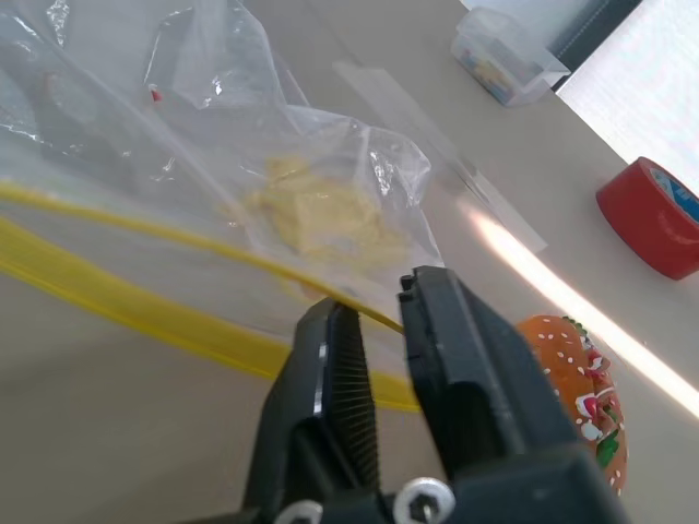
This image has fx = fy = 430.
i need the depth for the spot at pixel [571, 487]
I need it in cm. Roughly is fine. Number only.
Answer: 5
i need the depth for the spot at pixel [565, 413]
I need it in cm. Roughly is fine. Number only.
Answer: 6
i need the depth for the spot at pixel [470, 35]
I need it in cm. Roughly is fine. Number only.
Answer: 45
